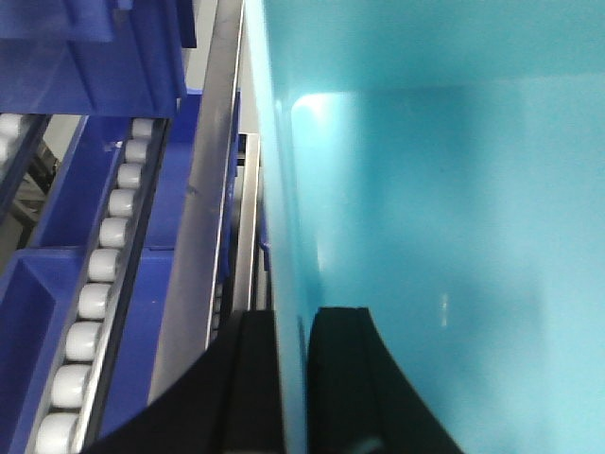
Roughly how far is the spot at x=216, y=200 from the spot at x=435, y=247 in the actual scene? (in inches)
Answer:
Just about 9.8 inches.
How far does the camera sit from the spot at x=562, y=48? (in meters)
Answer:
About 0.199 meters.
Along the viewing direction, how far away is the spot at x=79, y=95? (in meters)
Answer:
That's 0.482 meters.
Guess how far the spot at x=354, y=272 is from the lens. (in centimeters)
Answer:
It's roughly 20.4 centimeters from the lens.
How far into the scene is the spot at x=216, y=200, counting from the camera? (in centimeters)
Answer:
The camera is 41.5 centimeters from the spot at x=216, y=200.
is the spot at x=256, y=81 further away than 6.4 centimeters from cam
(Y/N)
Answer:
Y.
